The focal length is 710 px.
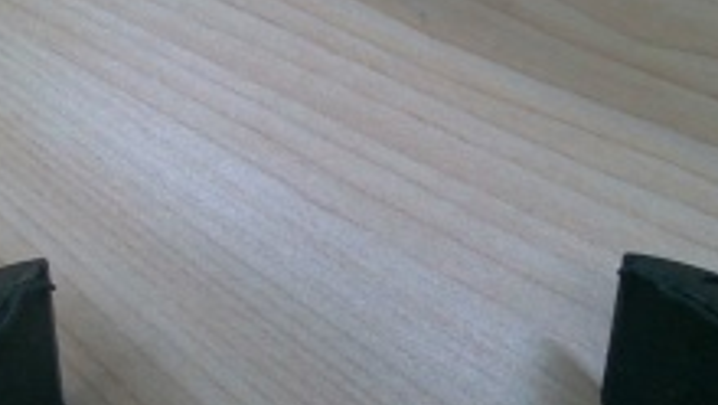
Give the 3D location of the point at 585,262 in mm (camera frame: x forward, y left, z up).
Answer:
(118, -36, -10)

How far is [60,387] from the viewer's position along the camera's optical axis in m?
0.095

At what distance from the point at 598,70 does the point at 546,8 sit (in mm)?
18

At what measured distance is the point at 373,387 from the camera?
0.336 ft

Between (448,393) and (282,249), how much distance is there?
0.034 meters

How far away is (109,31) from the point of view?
134 mm

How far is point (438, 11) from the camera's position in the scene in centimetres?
14.5

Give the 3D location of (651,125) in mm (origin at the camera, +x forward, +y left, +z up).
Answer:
(134, -51, 13)

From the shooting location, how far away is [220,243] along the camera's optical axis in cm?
11.2

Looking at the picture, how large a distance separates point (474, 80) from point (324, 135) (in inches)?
1.22

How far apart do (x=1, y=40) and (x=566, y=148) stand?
10.6cm

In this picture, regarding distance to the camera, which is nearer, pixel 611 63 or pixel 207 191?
pixel 207 191

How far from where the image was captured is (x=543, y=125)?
13.2 centimetres

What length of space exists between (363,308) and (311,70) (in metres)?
0.049

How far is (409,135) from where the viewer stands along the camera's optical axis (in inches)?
5.03

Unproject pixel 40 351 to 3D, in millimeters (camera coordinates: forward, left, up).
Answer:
(77, 37, -17)

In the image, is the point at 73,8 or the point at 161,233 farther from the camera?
the point at 73,8

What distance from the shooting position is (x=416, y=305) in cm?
11.0

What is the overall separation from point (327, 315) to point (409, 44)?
59 millimetres

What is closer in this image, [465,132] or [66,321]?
[66,321]

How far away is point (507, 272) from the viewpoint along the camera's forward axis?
11.5 cm
